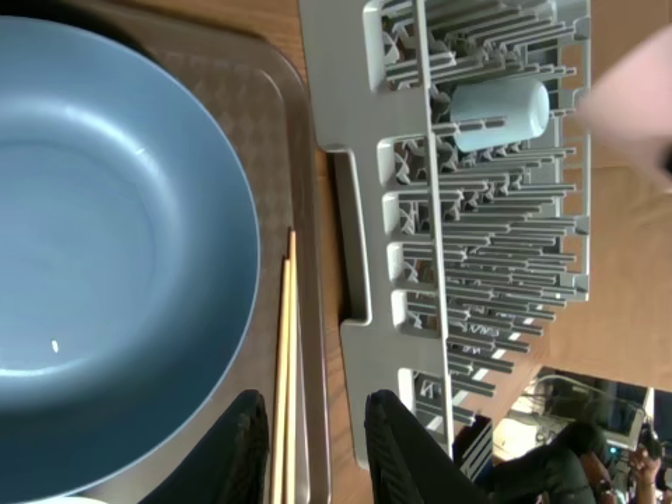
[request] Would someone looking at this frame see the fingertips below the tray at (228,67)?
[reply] yes
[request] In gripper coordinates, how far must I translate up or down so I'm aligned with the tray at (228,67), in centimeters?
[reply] up 5.0 centimeters
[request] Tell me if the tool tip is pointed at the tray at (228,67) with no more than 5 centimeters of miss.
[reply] no
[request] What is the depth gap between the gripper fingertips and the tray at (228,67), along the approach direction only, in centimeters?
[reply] approximately 25.5 centimeters
